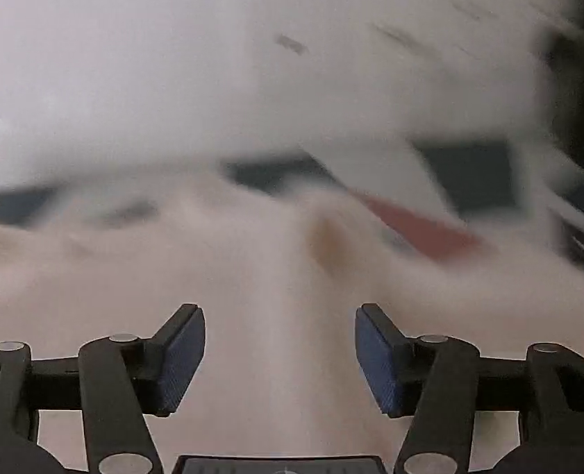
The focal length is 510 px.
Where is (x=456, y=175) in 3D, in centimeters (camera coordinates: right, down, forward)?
(14.9, -5.4, 45.3)

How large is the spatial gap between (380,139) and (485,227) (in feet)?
0.473

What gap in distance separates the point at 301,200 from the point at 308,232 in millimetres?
41

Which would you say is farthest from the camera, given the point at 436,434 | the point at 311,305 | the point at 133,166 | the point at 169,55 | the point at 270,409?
the point at 133,166

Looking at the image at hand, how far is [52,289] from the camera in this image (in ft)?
1.239

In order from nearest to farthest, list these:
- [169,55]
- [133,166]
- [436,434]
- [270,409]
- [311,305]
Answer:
1. [436,434]
2. [270,409]
3. [311,305]
4. [169,55]
5. [133,166]

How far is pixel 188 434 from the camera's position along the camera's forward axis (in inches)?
11.12

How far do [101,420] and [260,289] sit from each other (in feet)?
0.989

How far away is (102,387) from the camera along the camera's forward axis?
0.078 metres

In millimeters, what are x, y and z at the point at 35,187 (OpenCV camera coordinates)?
(-260, -46, 480)

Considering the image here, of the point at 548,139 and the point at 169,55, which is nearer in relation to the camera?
the point at 169,55

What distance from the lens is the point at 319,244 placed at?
1.309 ft

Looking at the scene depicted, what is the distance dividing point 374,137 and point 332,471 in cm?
45.0

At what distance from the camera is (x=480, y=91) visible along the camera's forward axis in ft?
1.532

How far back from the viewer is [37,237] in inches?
16.76

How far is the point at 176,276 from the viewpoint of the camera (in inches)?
15.11

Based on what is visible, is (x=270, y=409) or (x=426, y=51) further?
(x=426, y=51)

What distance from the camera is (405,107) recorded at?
1.538 feet

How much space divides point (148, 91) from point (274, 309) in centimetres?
22.6

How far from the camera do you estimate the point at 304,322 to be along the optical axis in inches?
13.47

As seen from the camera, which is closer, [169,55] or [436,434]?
[436,434]

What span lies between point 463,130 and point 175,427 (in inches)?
15.09

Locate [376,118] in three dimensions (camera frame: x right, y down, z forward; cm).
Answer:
(8.0, -11.0, 47.4)
